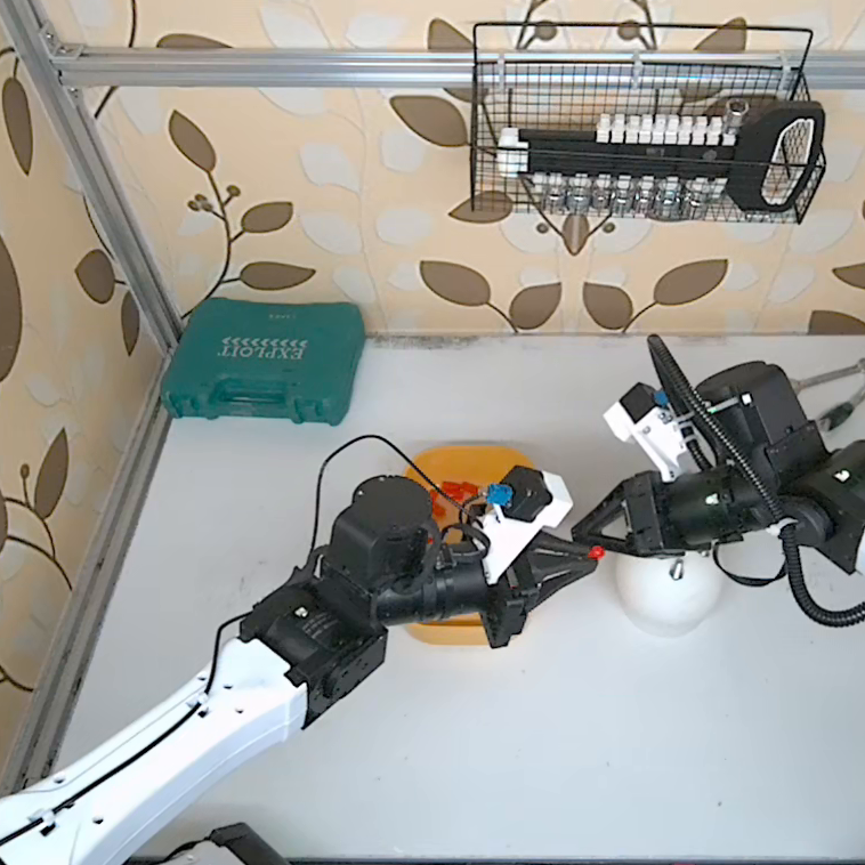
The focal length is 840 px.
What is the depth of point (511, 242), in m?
1.143
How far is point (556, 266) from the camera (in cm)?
118.0
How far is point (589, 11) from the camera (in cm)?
90.7
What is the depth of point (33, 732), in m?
0.914
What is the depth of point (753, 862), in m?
0.792
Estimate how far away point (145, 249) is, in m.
1.146
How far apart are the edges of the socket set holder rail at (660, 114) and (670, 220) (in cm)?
11.4
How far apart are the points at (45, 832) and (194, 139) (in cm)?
82.6
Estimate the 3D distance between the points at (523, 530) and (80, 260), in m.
0.751
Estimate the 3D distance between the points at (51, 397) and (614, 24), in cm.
76.8
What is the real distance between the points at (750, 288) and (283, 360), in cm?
66.1
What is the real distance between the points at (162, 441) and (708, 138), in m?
0.787
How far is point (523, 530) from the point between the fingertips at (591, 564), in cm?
11.4
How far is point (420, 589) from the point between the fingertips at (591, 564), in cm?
15.8
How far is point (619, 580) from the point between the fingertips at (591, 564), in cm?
22.0
